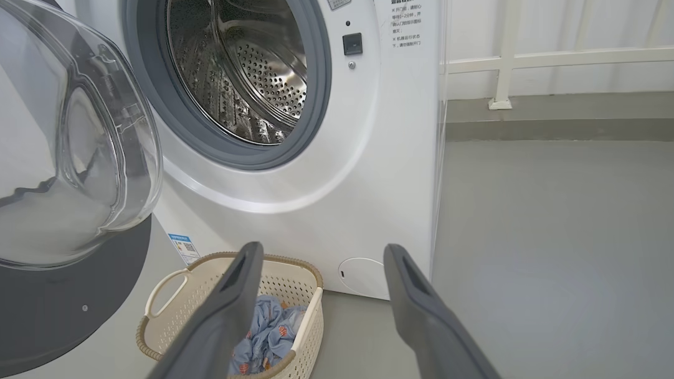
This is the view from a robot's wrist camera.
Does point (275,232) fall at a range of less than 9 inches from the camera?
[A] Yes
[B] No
[B]
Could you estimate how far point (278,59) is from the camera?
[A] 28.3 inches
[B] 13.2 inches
[A]
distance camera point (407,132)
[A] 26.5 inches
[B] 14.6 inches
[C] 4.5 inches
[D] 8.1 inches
[B]
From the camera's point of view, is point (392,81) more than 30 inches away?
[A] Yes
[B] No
[B]
